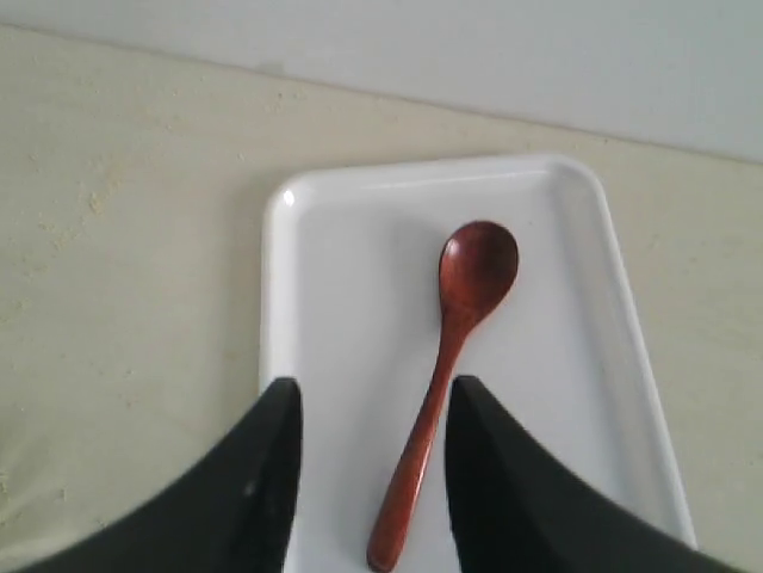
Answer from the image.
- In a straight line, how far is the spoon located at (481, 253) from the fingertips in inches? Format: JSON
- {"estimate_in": 8.4}
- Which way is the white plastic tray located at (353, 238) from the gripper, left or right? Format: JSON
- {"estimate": "left"}
